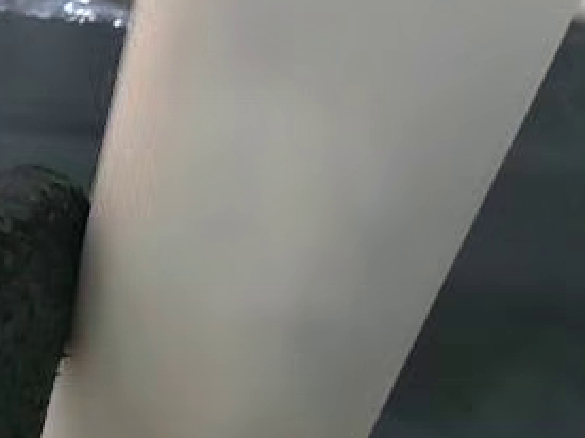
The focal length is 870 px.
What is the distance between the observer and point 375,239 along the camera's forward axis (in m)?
0.086

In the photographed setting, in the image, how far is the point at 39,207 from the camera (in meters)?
0.086

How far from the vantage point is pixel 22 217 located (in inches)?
3.26

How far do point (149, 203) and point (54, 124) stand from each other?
30.4 centimetres

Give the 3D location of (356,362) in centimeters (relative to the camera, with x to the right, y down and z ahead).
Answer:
(0.7, 1.5, 9.5)

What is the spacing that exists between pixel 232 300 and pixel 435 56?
1.24 inches

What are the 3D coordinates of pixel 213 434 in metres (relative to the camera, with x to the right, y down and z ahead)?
(-0.008, 0.023, 0.098)

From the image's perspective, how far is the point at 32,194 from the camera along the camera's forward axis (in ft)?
0.285

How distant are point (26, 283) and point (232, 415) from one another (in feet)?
0.093

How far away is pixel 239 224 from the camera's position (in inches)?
3.29

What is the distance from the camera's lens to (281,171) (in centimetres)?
8.0

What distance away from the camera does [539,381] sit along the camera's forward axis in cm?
30.6

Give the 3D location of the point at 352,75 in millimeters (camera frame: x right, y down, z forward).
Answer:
(5, -13, 77)

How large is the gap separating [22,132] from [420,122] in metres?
0.308

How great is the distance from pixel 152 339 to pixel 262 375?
0.012 m

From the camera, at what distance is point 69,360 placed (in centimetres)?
9.7

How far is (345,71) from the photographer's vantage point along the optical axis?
0.076 meters
